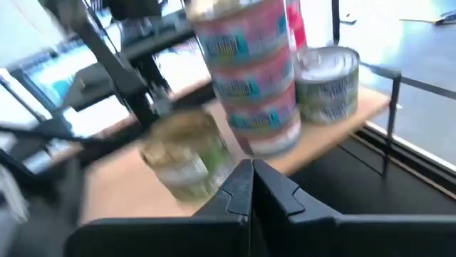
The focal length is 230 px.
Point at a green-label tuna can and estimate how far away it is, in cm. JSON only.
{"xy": [326, 65], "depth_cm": 26.1}
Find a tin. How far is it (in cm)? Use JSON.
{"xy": [263, 116], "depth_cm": 23.4}
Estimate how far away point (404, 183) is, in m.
0.34
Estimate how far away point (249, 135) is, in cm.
25.8
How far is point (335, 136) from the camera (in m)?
0.26
